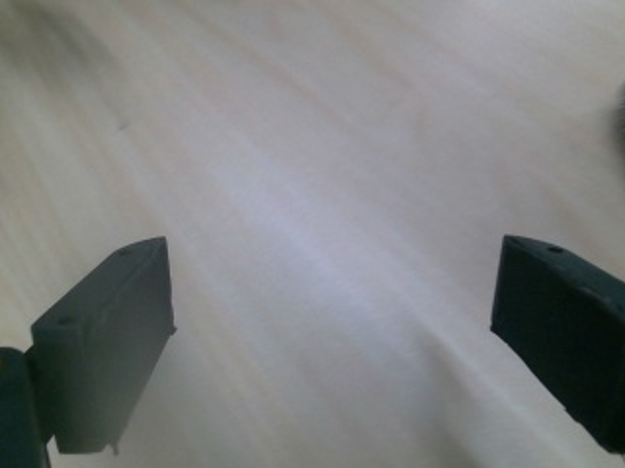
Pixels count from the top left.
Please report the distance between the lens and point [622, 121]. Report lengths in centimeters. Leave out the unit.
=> 17.8
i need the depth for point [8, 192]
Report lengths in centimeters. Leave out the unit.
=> 18.4
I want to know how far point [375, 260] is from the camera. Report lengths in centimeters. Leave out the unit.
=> 15.6
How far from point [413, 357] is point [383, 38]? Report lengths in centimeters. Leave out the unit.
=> 15.6
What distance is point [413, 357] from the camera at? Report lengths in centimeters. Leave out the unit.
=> 14.0
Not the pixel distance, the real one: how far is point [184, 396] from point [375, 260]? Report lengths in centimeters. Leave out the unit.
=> 8.1
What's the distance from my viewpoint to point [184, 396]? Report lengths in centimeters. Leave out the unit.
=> 13.9
